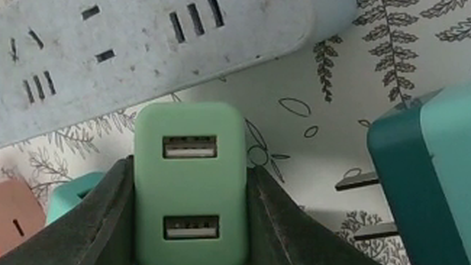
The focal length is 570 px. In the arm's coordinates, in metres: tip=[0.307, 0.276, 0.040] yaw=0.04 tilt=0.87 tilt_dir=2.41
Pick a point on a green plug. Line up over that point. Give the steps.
Green plug: at (192, 188)
Where the gripper would land: (255, 148)
Error right in the image ≈ 0.013 m (measured parallel to the ground, though from here the point appears left of the landing spot)
Error up in the image ≈ 0.007 m (measured parallel to the ground, though from here the point appears below the landing spot)
Image right, in the arm's axes = (cos(yaw), sin(yaw)) = (cos(0.04), sin(0.04)) = (0.999, 0.040)
Image up, in the arm's axes = (-sin(yaw), cos(yaw)) = (-0.040, 0.999)
Move = error right × image right + error up × image up = 0.013 × (0.999, 0.040) + 0.007 × (-0.040, 0.999) = (0.013, 0.008) m
Goal = tip + move = (0.307, 0.276) + (0.013, 0.008) = (0.320, 0.284) m
Distance to move = √(0.013² + 0.008²) = 0.015 m
Lined up to begin with (within 0.02 m)? 0.015 < 0.02, so yes
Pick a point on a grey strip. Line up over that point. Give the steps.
Grey strip: at (99, 36)
Where the gripper would land: (255, 148)
Error right in the image ≈ -0.034 m
Error up in the image ≈ 0.033 m
Image right, in the arm's axes = (cos(yaw), sin(yaw)) = (cos(0.04), sin(0.04)) = (0.999, 0.040)
Image up, in the arm's axes = (-sin(yaw), cos(yaw)) = (-0.040, 0.999)
Move = error right × image right + error up × image up = -0.034 × (0.999, 0.040) + 0.033 × (-0.040, 0.999) = (-0.035, 0.032) m
Goal = tip + move = (0.307, 0.276) + (-0.035, 0.032) = (0.272, 0.308) m
Distance to move = √((-0.035)² + 0.032²) = 0.047 m
Lined up to begin with (within 0.02 m)? 0.047 ≥ 0.02, so no
